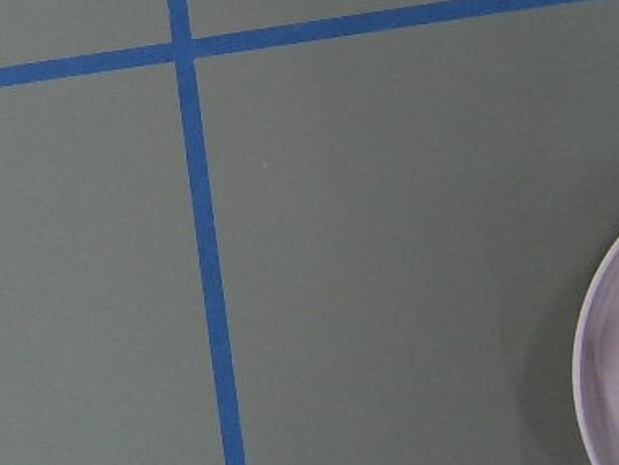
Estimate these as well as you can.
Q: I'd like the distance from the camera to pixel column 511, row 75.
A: Pixel column 511, row 75 sits 377mm from the camera.
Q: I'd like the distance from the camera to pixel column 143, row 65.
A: Pixel column 143, row 65 sits 376mm from the camera.
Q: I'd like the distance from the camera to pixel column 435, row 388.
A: Pixel column 435, row 388 sits 377mm from the camera.
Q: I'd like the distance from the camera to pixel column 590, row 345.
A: Pixel column 590, row 345 sits 363mm from the camera.
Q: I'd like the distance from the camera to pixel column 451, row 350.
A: Pixel column 451, row 350 sits 377mm from the camera.
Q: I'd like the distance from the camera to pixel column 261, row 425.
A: Pixel column 261, row 425 sits 376mm from the camera.
